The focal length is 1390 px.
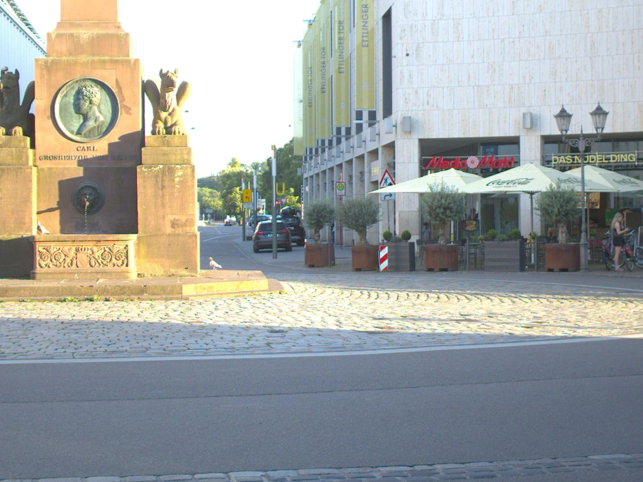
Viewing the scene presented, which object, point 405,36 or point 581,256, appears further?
point 405,36

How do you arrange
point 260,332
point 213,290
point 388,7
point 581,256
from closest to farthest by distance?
1. point 260,332
2. point 213,290
3. point 581,256
4. point 388,7

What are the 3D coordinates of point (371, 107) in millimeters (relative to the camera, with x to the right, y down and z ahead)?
(1963, -5275, 55241)

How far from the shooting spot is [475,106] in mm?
49247

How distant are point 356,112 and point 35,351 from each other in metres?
51.6

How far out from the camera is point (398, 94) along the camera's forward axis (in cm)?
5403

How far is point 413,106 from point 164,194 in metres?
28.2

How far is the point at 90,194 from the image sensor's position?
23011 millimetres

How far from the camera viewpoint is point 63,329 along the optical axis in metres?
16.7

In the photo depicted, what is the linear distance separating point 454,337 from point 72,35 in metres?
10.1

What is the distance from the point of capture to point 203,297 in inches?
817

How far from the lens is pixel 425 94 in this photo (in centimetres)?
4977

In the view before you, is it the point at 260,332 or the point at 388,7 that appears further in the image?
the point at 388,7

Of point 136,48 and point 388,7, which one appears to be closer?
point 136,48

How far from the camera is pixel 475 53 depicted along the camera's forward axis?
4919cm

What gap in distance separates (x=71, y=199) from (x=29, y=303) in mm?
2986

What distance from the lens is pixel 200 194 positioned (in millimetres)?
22653

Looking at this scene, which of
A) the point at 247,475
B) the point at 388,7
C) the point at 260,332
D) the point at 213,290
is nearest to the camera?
the point at 247,475

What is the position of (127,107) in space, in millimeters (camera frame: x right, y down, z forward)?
(-3222, -2209, 23140)

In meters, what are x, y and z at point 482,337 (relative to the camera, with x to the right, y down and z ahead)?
(1.87, 1.11, 16.14)

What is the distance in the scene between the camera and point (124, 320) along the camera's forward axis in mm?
17644

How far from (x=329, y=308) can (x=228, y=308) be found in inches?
58.2

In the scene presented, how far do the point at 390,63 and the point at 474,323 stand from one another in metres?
38.6
